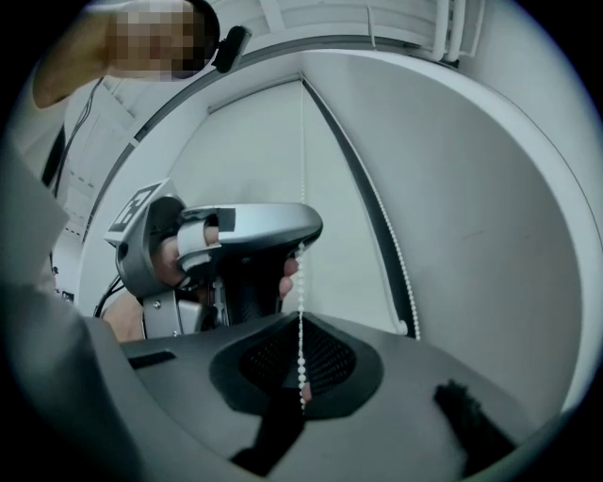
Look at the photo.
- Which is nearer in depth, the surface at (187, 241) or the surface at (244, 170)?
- The surface at (187, 241).
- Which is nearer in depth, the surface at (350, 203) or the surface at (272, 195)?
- The surface at (350, 203).
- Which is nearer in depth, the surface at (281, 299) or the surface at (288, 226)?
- The surface at (288, 226).
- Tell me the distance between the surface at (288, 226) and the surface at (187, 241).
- Approx. 8.0 centimetres.
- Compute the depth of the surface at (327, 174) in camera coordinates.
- Approx. 28.1 centimetres.
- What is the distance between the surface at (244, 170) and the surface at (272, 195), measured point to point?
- Approx. 14.1 centimetres.
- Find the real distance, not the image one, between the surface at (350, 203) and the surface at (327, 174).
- Approx. 8.8 centimetres.
